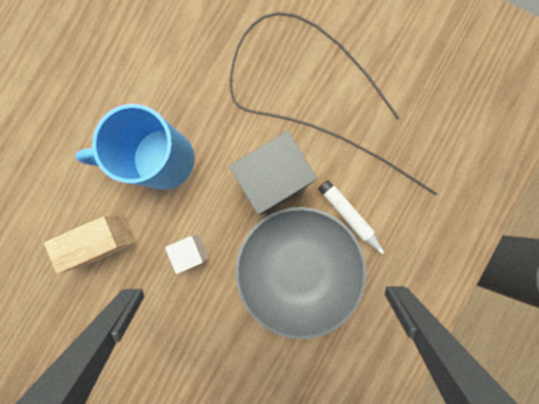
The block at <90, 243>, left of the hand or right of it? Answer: left
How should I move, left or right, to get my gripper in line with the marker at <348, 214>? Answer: right
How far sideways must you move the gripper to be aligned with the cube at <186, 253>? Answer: 90 mm left
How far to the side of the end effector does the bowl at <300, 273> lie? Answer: 43 mm right
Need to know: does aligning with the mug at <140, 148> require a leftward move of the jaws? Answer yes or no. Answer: yes
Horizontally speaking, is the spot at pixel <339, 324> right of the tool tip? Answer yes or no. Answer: yes
